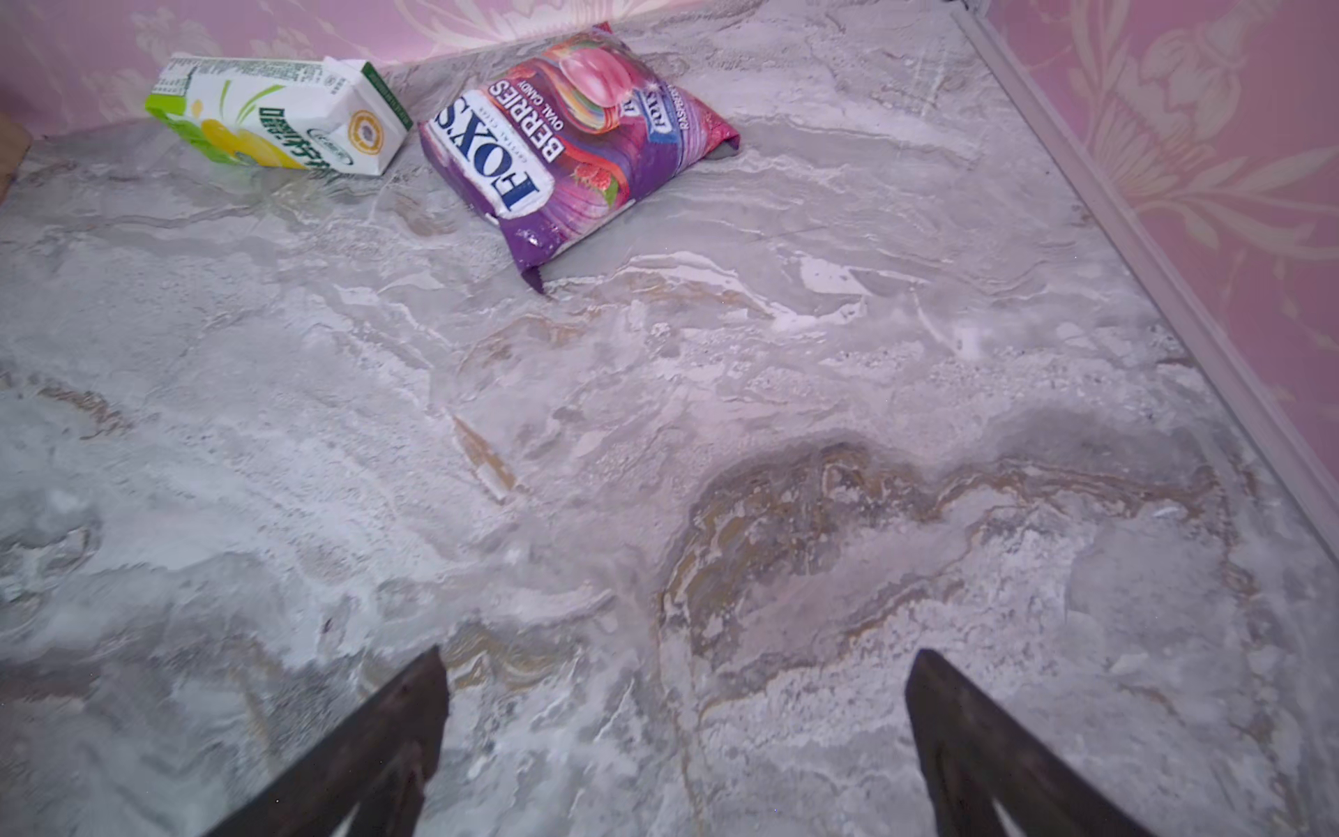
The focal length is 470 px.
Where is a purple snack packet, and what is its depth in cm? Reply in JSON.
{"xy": [572, 145], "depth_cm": 25.2}
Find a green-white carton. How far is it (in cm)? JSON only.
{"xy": [275, 116], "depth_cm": 26.8}
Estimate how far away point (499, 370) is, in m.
0.24
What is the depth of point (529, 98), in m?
0.25
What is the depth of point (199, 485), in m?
0.23
